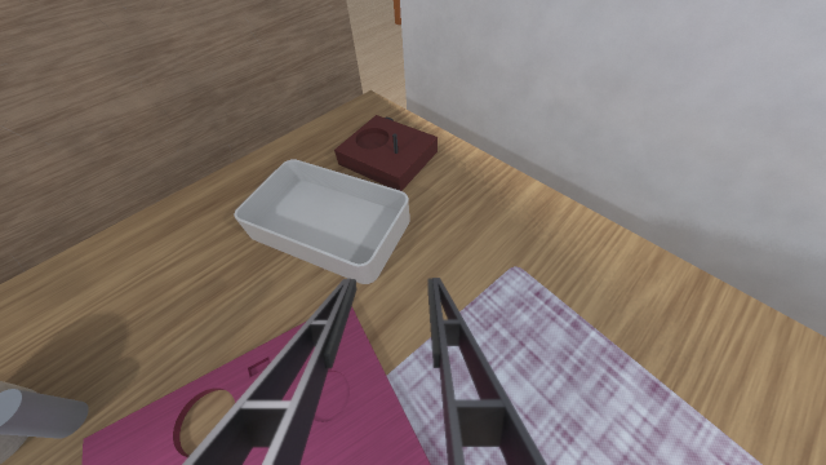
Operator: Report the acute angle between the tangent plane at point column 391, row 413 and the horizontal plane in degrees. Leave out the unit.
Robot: 0
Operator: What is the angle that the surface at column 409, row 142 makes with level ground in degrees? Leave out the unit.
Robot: 0
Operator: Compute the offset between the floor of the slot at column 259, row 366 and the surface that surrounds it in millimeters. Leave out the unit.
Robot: 5
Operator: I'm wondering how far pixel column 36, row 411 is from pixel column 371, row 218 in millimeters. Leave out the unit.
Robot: 291
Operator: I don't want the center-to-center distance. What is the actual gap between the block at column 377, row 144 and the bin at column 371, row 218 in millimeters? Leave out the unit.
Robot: 27
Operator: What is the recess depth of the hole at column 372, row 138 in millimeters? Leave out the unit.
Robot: 8
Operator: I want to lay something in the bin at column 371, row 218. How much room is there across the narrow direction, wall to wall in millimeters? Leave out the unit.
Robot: 95
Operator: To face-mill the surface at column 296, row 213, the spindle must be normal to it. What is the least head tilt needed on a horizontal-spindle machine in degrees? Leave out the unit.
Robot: 90
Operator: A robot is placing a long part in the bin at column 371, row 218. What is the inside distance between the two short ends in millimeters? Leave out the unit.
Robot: 159
